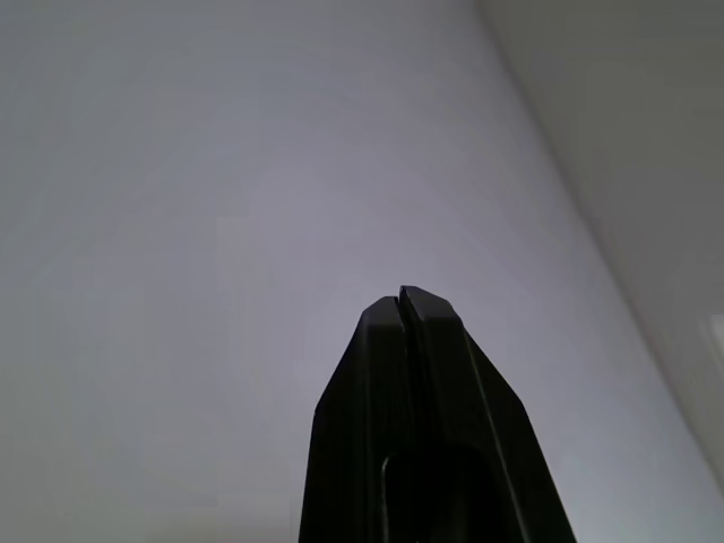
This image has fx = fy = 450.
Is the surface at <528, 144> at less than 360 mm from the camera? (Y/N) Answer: N.
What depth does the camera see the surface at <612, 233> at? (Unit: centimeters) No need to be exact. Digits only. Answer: 90
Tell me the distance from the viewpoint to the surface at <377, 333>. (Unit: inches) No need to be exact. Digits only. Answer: 3
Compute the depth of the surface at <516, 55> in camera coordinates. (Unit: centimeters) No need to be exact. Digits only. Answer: 93
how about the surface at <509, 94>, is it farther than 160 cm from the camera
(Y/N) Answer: N.
